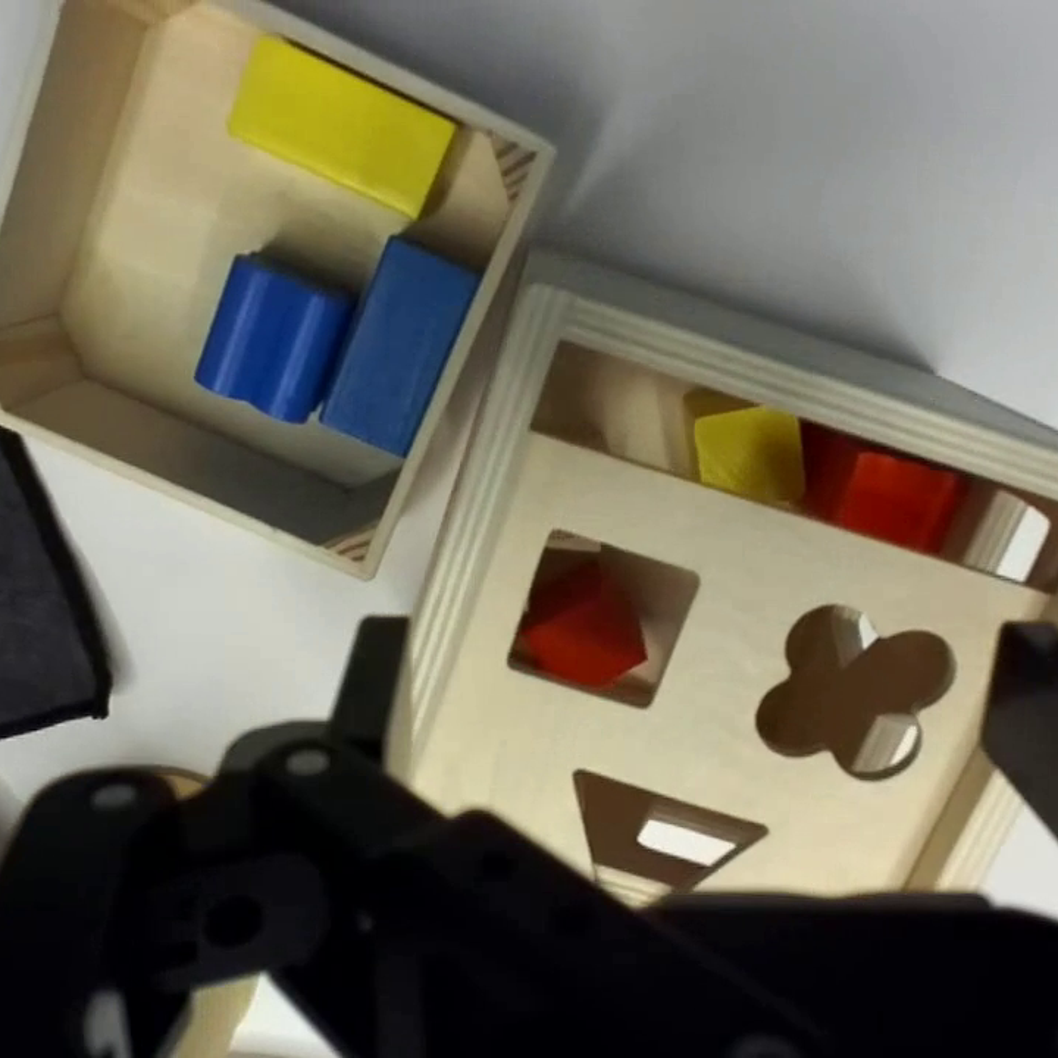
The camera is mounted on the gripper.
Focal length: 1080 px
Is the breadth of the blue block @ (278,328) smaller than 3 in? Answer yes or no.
Yes.
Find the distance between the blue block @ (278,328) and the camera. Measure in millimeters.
322
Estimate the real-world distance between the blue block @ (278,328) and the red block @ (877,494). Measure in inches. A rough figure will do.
7
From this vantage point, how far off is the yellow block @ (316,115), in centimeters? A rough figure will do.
31
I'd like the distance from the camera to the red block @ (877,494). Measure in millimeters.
294
